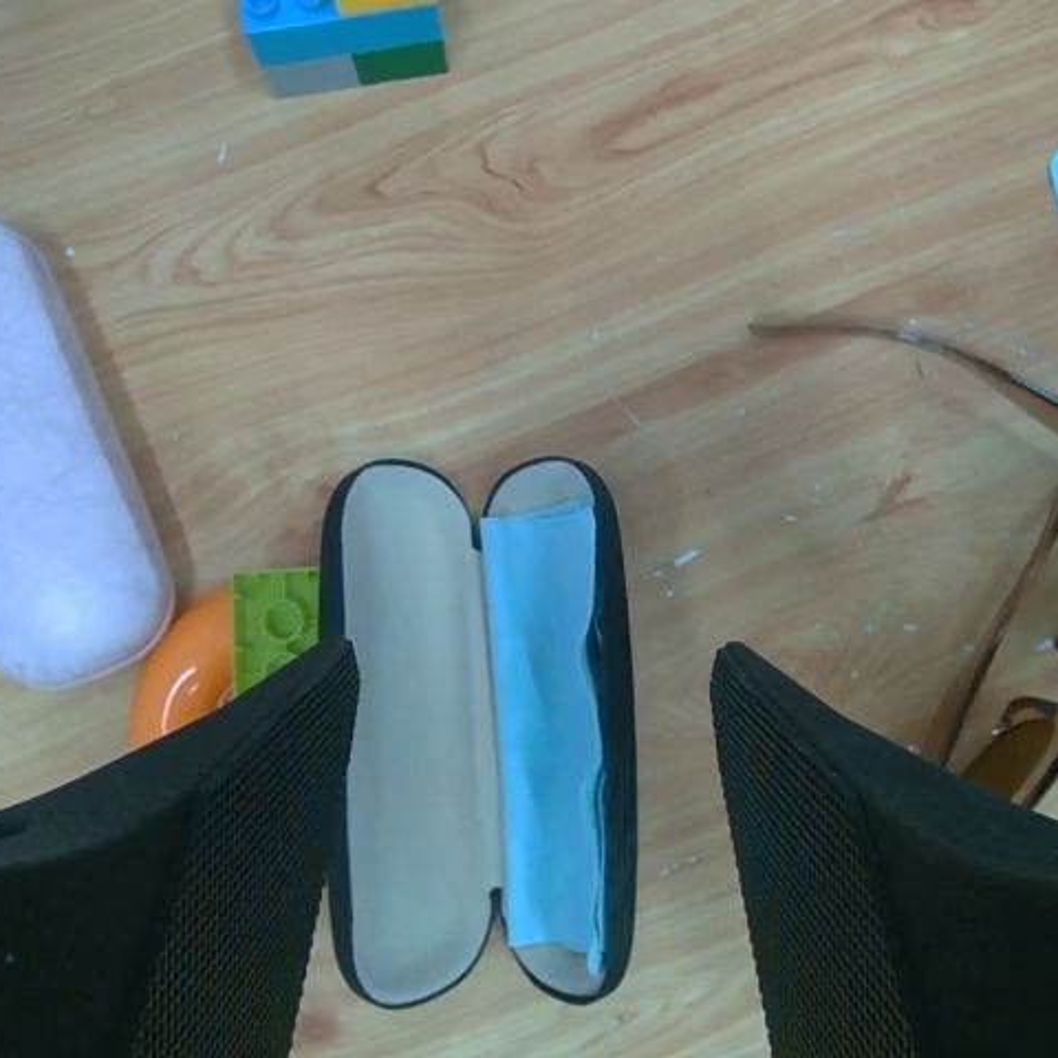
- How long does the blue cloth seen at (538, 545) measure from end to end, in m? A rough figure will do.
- I make the blue cloth seen at (538, 545) about 0.13 metres.
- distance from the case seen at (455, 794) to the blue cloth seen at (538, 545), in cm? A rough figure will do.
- roughly 9 centimetres
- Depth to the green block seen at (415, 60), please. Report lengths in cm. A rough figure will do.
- Roughly 33 centimetres.
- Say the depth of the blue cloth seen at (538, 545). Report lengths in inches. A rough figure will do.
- I'd estimate 12 inches.
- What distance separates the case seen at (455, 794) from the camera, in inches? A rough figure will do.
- 12 inches, roughly.
